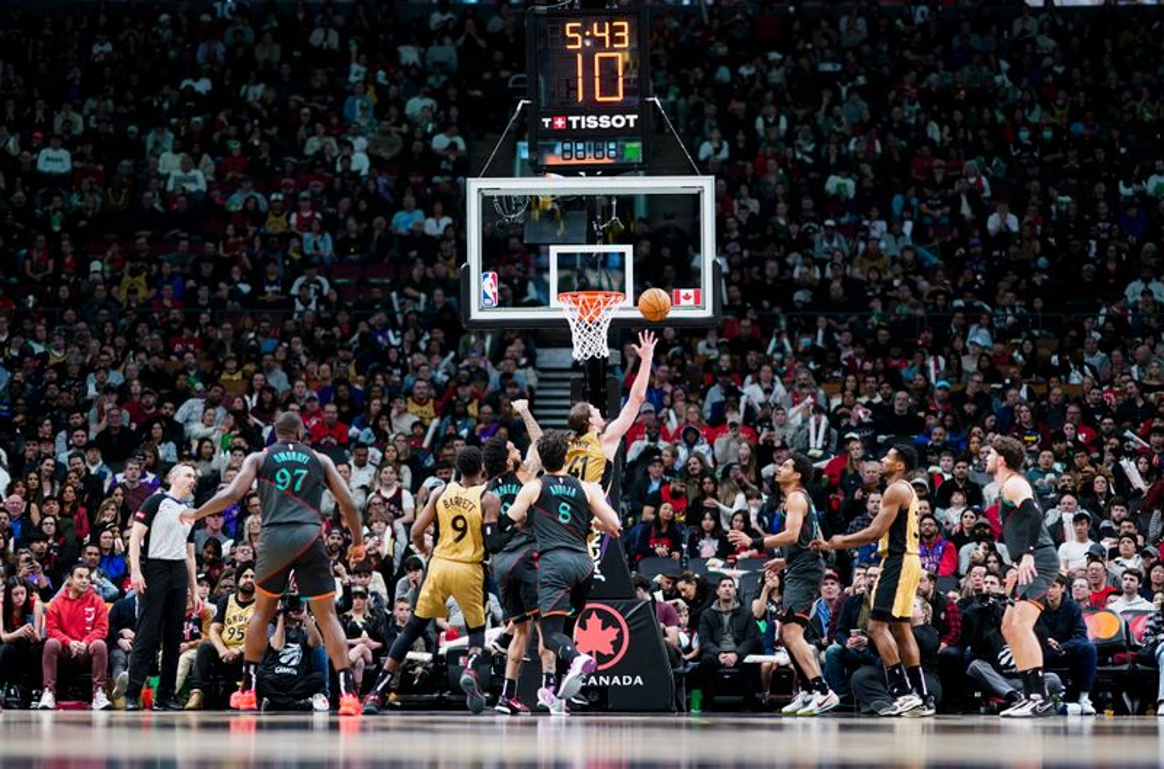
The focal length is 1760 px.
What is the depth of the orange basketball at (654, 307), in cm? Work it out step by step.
Endpoints: (654, 287), (654, 322)
Physical span ≈ 30.6 cm
Span in pixels = 322 − 287 = 35 px
Distance from the camera = focal length × physical span ÷ span in pixels = 1760 × 30.6 ÷ 35 = 1538.7 cm
